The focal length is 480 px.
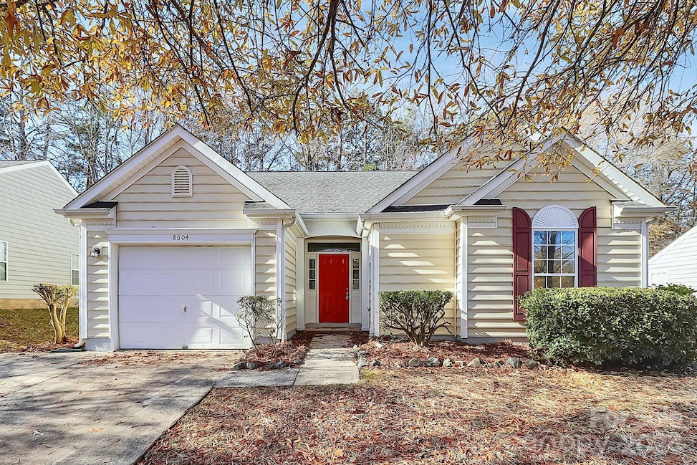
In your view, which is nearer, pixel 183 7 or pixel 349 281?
pixel 183 7

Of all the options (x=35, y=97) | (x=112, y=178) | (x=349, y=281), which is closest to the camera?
(x=35, y=97)

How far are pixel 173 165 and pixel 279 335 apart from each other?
159 inches

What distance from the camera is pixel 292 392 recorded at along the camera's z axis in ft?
19.9

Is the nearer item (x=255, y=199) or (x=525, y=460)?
(x=525, y=460)

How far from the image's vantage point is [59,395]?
6.12 meters

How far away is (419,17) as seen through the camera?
15.8 ft

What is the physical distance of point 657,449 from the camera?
4.13 meters

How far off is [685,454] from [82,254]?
9958 mm

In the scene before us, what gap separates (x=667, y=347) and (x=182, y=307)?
27.3ft

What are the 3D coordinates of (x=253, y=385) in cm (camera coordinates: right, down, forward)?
(-128, 206, 645)

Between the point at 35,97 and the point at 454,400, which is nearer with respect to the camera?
the point at 35,97

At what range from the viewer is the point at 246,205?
9.54m

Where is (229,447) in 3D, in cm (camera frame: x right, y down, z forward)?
(-105, 190, 423)

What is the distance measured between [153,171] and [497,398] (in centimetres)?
764

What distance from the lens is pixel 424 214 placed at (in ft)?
32.7

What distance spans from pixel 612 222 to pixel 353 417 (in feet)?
22.9

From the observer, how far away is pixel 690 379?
265 inches

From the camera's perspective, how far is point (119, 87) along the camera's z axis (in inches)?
199

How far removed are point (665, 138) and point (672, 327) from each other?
109 inches

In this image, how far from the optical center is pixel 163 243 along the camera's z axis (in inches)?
378

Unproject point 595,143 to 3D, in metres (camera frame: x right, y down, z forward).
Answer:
(9.78, -3.52, 19.12)

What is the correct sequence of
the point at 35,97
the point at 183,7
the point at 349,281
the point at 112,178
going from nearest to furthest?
1. the point at 35,97
2. the point at 183,7
3. the point at 112,178
4. the point at 349,281
